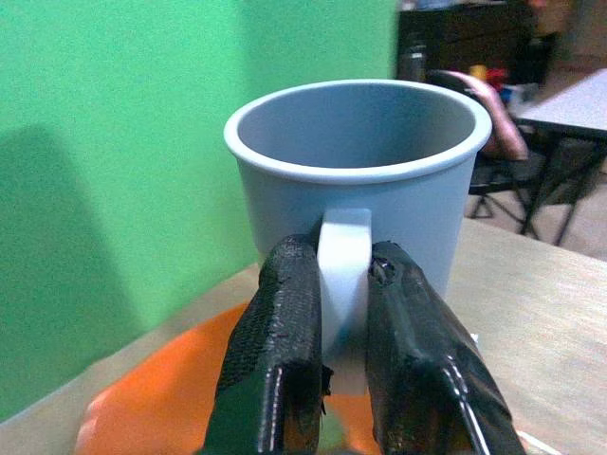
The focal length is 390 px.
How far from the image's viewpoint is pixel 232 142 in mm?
108

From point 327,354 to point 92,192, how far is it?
0.23 meters

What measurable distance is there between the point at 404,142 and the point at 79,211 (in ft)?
0.72

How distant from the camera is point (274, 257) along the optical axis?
8.5 cm

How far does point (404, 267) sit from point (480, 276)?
1.154ft

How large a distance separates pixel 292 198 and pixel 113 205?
0.22 metres

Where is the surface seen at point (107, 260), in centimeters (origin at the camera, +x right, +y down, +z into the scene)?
(-14.5, 2.5, 28.3)

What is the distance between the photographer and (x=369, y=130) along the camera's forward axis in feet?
0.50

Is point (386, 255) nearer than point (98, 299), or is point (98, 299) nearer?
point (386, 255)

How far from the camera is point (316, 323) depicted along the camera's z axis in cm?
6.6

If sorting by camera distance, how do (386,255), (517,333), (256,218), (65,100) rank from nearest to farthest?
(386,255), (256,218), (65,100), (517,333)

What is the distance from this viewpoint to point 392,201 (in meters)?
0.09

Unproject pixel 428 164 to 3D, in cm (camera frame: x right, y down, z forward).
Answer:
(2.9, -1.4, 9.0)

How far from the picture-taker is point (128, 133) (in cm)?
26.5

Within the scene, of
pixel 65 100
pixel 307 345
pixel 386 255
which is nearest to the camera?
pixel 307 345

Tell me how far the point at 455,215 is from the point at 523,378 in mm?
244

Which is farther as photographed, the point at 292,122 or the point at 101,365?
the point at 101,365

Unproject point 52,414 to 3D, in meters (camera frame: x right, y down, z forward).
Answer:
(-0.180, 0.134, 0.275)

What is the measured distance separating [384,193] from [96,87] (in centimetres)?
22.6

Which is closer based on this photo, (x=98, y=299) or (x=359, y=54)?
(x=98, y=299)

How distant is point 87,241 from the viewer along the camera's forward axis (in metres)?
0.27

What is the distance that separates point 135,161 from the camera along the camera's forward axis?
275 millimetres

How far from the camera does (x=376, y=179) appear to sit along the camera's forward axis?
88 millimetres
